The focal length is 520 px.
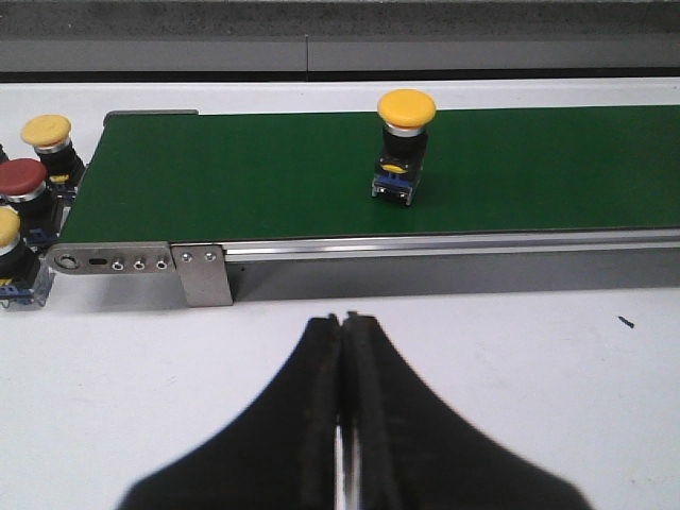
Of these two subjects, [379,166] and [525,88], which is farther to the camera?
[525,88]

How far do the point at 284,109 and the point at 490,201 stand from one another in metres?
0.282

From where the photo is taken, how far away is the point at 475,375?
365 mm

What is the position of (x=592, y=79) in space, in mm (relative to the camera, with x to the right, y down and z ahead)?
(304, -184, 636)

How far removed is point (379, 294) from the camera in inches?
16.17

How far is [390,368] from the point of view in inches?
3.61

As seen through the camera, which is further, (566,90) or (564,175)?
(566,90)

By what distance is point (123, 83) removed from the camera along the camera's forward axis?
0.603m

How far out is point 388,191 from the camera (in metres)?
0.375

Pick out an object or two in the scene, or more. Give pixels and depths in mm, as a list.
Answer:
- red button [21,181]: 381 mm

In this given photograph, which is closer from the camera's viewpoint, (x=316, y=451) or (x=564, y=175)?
(x=316, y=451)

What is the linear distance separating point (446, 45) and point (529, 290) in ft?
1.047

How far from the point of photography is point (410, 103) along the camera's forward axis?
34.4cm

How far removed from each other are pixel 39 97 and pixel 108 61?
3.31 inches

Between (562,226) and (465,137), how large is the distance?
0.115 m

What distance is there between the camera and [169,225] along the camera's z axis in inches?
14.21

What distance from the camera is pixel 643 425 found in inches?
13.54

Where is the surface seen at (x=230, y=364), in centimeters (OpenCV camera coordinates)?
(-7.8, 9.3, 36.5)
